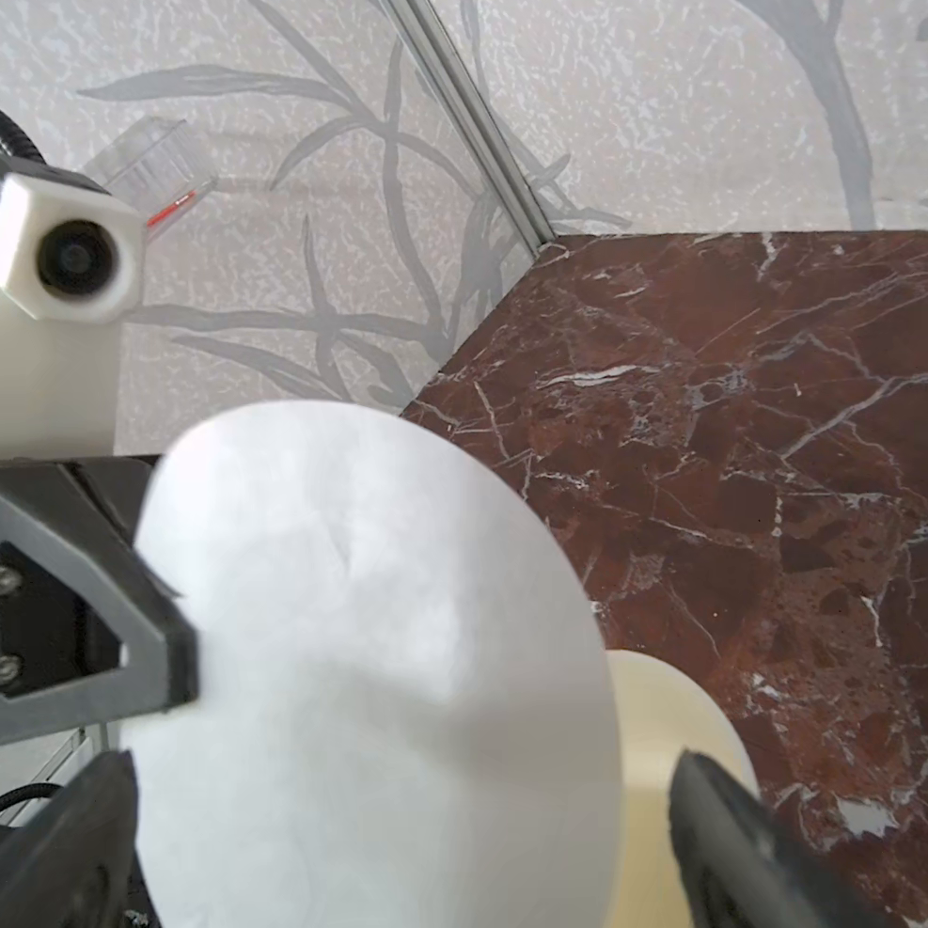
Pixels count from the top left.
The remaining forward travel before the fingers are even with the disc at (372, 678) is 22 millimetres.
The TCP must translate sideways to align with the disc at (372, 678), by 5 millimetres left.
